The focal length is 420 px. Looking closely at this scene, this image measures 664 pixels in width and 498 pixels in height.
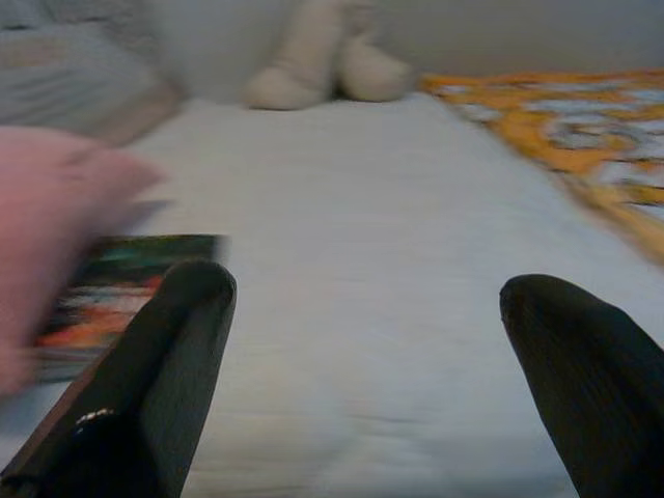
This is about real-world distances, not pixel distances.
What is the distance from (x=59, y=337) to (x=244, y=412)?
0.565ft

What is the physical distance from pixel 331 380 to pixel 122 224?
14.29 inches

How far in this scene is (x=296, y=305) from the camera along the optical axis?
0.417 metres

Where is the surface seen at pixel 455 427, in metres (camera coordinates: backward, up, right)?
(-0.320, -0.135, 0.091)

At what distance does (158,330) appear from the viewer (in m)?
0.068

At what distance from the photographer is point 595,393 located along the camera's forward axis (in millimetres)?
69

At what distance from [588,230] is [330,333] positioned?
35.6 cm

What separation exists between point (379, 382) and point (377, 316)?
72mm

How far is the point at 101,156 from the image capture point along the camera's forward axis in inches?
19.69

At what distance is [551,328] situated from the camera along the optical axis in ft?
0.268

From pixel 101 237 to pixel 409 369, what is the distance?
37.3 centimetres

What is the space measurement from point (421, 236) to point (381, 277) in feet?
0.339

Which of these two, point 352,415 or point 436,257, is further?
point 436,257

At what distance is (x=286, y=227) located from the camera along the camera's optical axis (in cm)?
55.7

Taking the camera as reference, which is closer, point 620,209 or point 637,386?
point 637,386

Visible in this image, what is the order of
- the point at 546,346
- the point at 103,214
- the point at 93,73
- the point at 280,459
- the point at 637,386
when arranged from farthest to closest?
1. the point at 93,73
2. the point at 103,214
3. the point at 280,459
4. the point at 546,346
5. the point at 637,386

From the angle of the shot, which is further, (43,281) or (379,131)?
(379,131)

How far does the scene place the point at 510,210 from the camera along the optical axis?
22.64 inches

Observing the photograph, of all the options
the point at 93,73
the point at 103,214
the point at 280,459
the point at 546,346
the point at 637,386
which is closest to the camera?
the point at 637,386

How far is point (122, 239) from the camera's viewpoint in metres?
0.494

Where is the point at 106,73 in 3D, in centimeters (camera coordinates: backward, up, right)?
(-92.9, 39.3, -50.9)

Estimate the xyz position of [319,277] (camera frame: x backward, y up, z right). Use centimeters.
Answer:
(-45.7, -3.0, -1.8)

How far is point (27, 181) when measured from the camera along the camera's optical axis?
0.403 m
